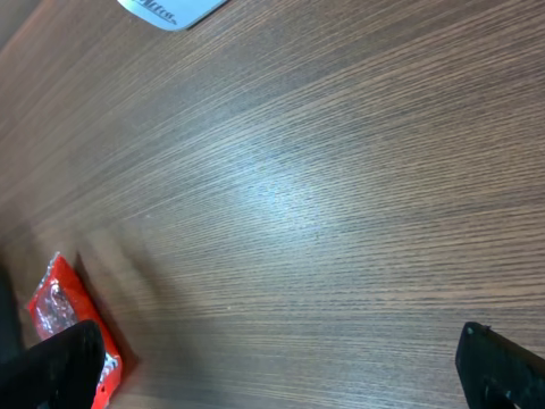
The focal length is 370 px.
Hey, which is nearer the camera, the spot at pixel (98,49) or the spot at pixel (468,102)?
=> spot at pixel (468,102)
Hey, which is nearer the camera, the spot at pixel (261,220) or the spot at pixel (47,330)?
=> spot at pixel (261,220)
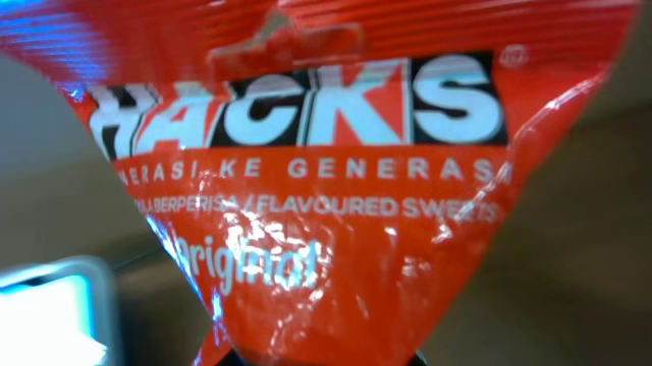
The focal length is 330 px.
Hey, which is nearer the camera, the spot at pixel (128,234) or the spot at pixel (575,215)?
=> spot at pixel (128,234)
Hey, which is nearer the camera, the spot at pixel (579,168) or the spot at pixel (15,243)?
=> spot at pixel (15,243)
